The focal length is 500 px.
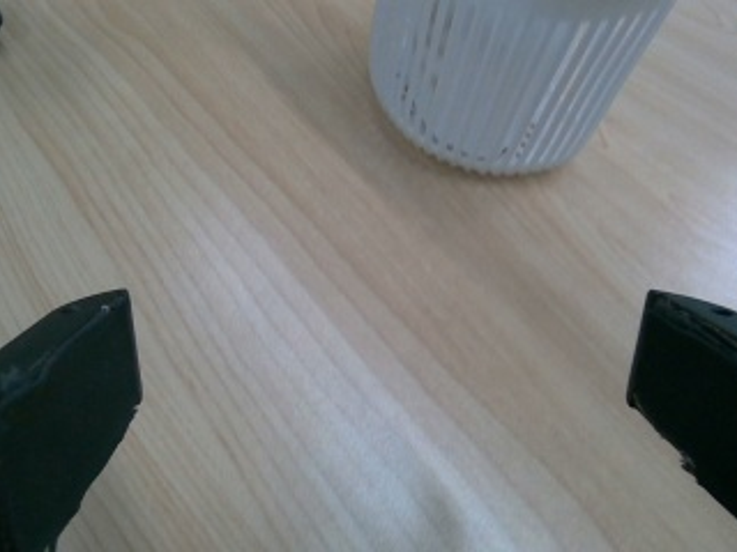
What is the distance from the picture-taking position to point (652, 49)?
0.31m

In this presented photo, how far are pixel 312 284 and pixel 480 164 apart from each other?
94mm

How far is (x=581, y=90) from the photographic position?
7.60 inches

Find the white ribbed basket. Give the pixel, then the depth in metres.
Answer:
(517, 88), 0.193 metres

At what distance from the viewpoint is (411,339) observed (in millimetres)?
185

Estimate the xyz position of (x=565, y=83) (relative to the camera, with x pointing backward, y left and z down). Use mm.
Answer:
(-189, -73, -71)

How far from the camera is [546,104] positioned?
197 millimetres

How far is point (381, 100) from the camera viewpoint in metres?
0.24

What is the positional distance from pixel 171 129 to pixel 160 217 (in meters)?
0.05

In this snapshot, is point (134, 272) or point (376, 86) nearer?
point (134, 272)

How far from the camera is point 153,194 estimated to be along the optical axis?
208mm

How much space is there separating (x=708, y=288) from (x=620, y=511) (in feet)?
0.35

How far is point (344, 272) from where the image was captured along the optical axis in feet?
0.65

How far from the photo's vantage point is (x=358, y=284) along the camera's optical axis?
0.642 feet

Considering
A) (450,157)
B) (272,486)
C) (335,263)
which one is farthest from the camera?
(450,157)

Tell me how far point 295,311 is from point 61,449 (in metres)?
0.12

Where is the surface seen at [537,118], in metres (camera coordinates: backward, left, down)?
(-0.203, -0.067, -0.063)

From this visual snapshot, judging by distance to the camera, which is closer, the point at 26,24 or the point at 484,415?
the point at 484,415
